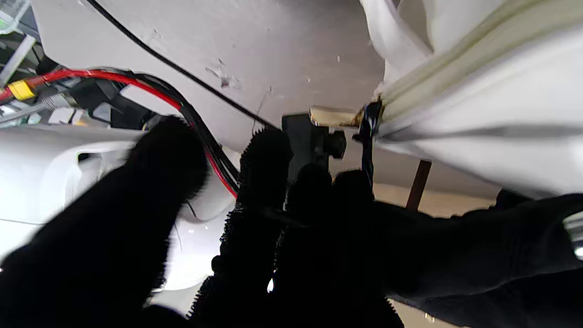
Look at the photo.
the point at <322, 9> depth from viewpoint:
0.243 m.
excess range of the point at <248, 65> relative to the point at <356, 57>:
0.083 m.
the point at <177, 49> ↔ the point at <248, 65> distance:
0.098 m.
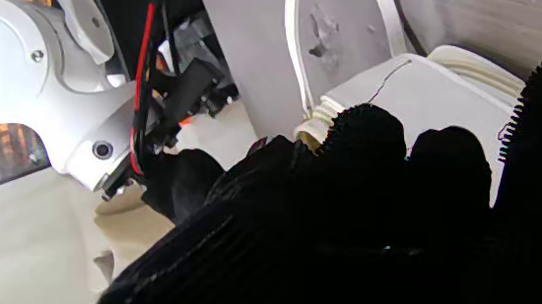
the point at <65, 132> depth from viewpoint:
0.345 m.
the point at <85, 227> ↔ the point at <65, 132> distance:
0.642 m.
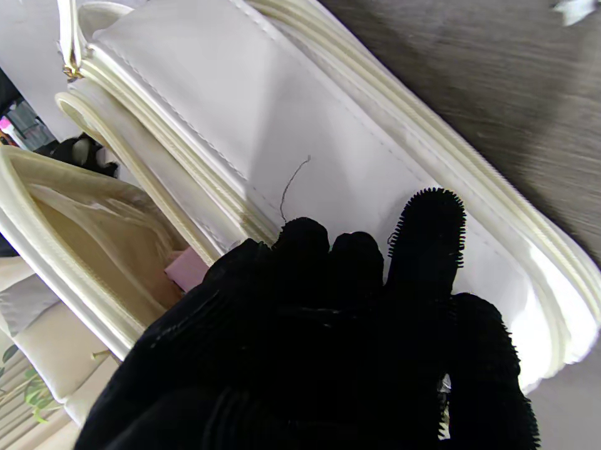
the point at <216, 329> depth from viewpoint:
0.083 m.
the point at <216, 329> ↔ the point at <489, 97> distance:
0.123 m.
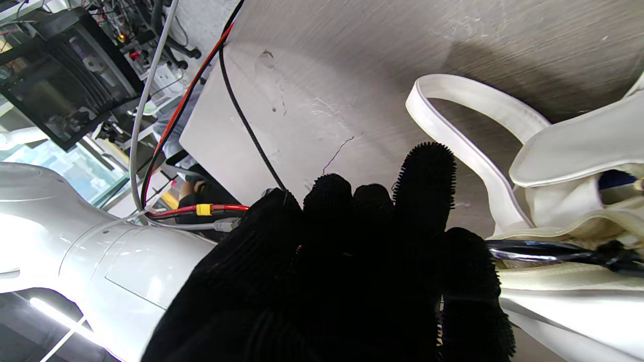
the point at <583, 30> depth from viewpoint:
0.136 m.
the point at <484, 91> ↔ the point at <280, 179> distance:
0.412 m.
